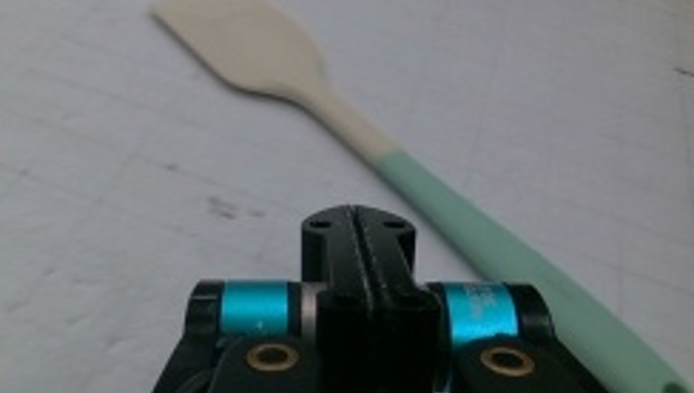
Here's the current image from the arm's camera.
- Find the depth of point [209, 12].
1: 14 centimeters
2: 5 centimeters
3: 23 centimeters
4: 8 centimeters
- 3: 23 centimeters
- Can you tell if point [155, 52] is more than 9.5 centimeters away from the camera?
1: Yes
2: No
- 1: Yes
- Point [18, 58] vs point [9, 371]: is the first one nearer the camera?
1: No
2: Yes
- 1: No
- Distance from camera: which is greater, point [524, 106] or point [223, 135]?
1: point [223, 135]
2: point [524, 106]
- 2: point [524, 106]
- Point [436, 260] — depth?
1: 17 centimeters
2: 8 centimeters
- 1: 17 centimeters
